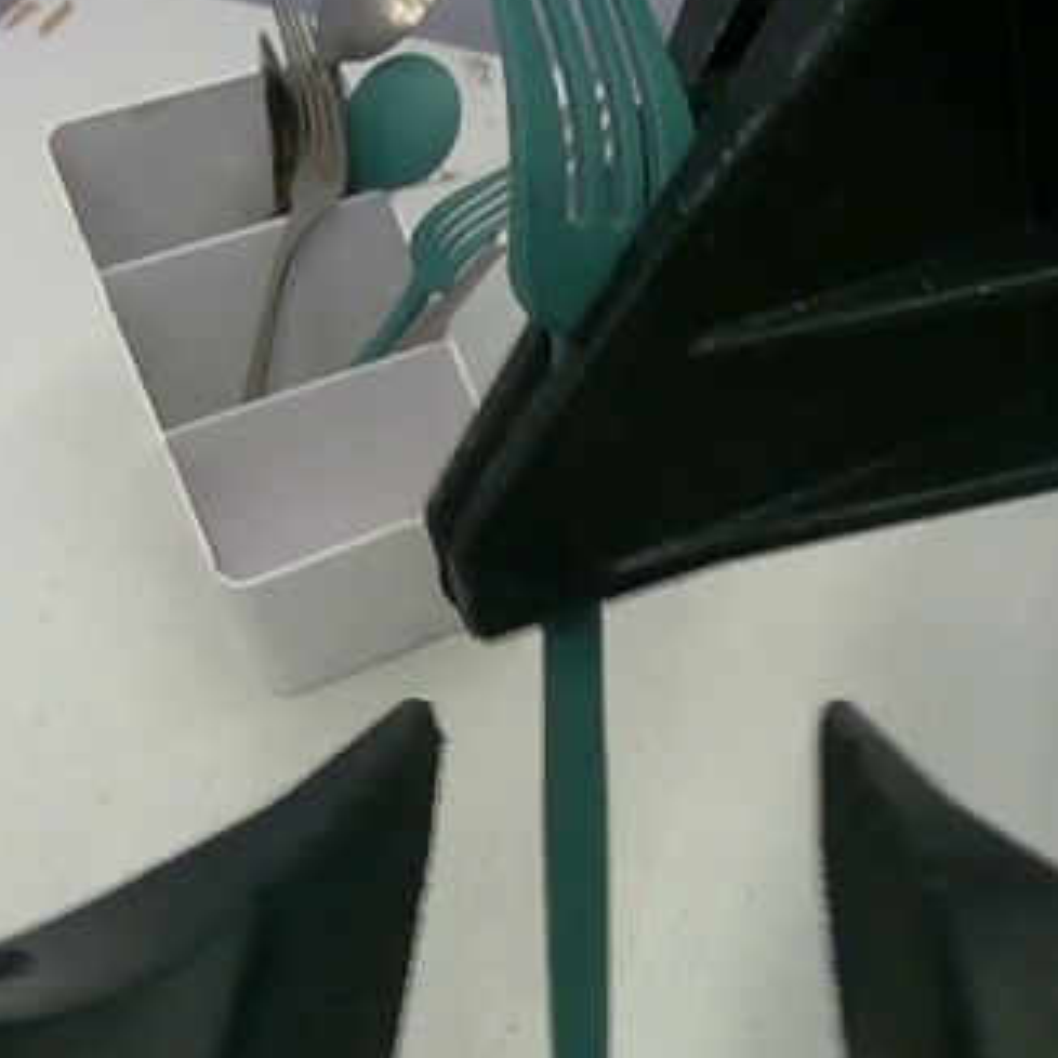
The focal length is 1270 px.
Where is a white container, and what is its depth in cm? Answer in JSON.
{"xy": [306, 481], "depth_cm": 42.2}
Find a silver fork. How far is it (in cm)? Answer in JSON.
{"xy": [319, 180], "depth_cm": 39.6}
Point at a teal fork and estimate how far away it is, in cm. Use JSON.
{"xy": [592, 92], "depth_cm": 12.8}
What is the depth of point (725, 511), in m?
0.14
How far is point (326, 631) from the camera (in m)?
0.41
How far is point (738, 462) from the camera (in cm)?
13.7
